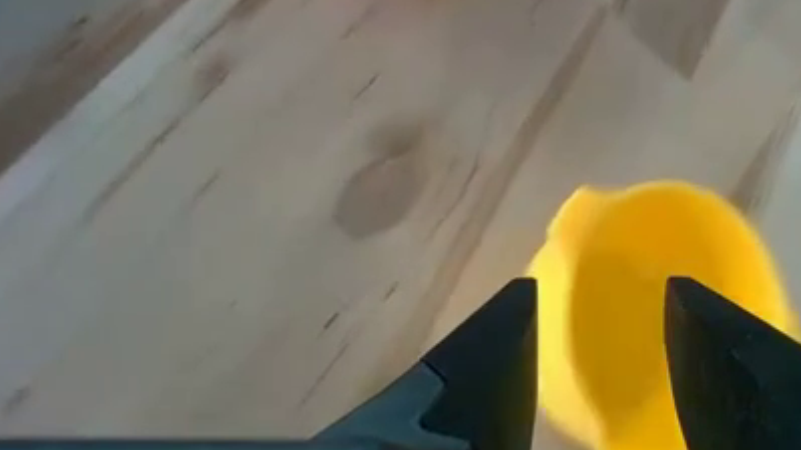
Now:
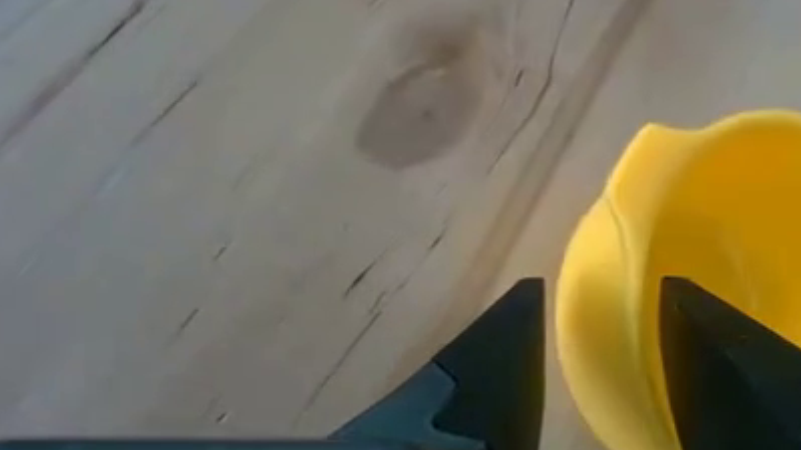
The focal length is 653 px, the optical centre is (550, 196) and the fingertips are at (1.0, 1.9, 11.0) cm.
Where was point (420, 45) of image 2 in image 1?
[379, 143]
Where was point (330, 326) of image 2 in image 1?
[308, 359]
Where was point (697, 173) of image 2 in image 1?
[611, 228]
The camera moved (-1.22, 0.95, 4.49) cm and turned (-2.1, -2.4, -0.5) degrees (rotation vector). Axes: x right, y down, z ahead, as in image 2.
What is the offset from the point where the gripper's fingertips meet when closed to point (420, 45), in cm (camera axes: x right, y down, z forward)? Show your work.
Match in image 1: (379, 143)
Lens distortion: small
With the camera's turn undone = (379, 143) rotated by (2.1, 2.4, 0.5) degrees = (408, 118)
Parallax in y = 118 − 45 = 73 px
Pixels from centre = 118 − 196 = -78 px
Depth = (focal length × move down − pixels from centre × move ahead) ÷ parallax = (653 × 0.95 − (-78) × 4.49) ÷ 73 = (620.35 − (-350.22)) ÷ 73 = 970.57 ÷ 73 = 13.3 cm
Right of the camera = (x − centre x) × depth ÷ focal length = (420 − 550) × 13.3 ÷ 653 = -2.6 cm
Down from the camera = (y − centre y) × depth ÷ focal length = (45 − 196) × 13.3 ÷ 653 = -3.1 cm
From the fingertips = (right, down, depth) − fingertips = (-2.6, -3.1, 13.3) − (1.0, 1.9, 11.0) = (-3.6, -5.0, 2.3) cm
Would the fingertips close on that exact spot? no
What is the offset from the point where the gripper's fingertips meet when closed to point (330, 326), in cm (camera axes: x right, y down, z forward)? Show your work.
Match in image 1: (308, 359)
Lens distortion: small
With the camera's turn undone = (308, 359) rotated by (2.1, 2.4, 0.5) degrees = (339, 330)
Parallax in x = 339 − 330 = 9 px, too small to triangulate
Depth by eye ≈ 11.5 cm
Right of the camera = (x − centre x) × depth ÷ focal length = (330 − 550) × 11.5 ÷ 653 = -3.9 cm
Down from the camera = (y − centre y) × depth ÷ focal length = (326 − 196) × 11.5 ÷ 653 = 2.3 cm
From the fingertips = (right, down, depth) − fingertips = (-3.9, 2.3, 11.5) − (1.0, 1.9, 11.0) = (-4.9, 0.4, 0.5) cm
Would the fingertips close on that exact spot? maybe
